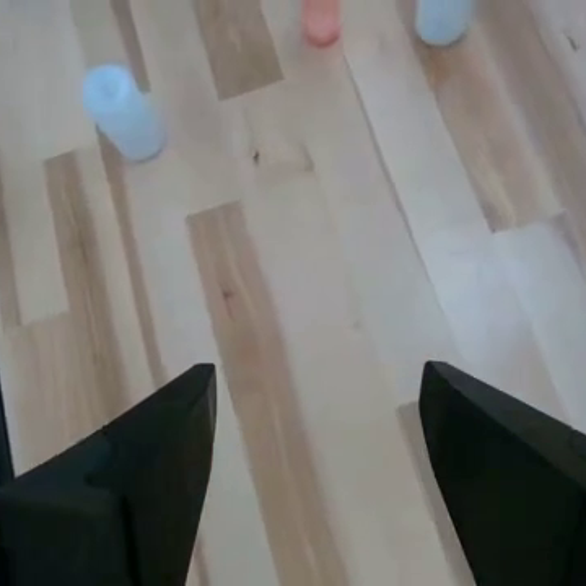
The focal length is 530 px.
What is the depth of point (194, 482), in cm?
8.7
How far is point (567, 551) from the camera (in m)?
0.061
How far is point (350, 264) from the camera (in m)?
0.320
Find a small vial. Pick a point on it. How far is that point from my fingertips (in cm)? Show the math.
Where the fingertips would meet: at (320, 387), depth: about 10.9 cm
Small vial: at (119, 106), depth: about 30.1 cm
Ahead = object depth - fingertip depth = 30.1 - 10.9 = 19.2 cm
Right of the fingertips: about -9.7 cm
Down from the fingertips: about -12.8 cm
Straight-line distance = sqrt(ahead^2 + right^2 + down^2) = sqrt(19.2^2 + (-9.7)^2 + (-12.8)^2) = 25.0 cm
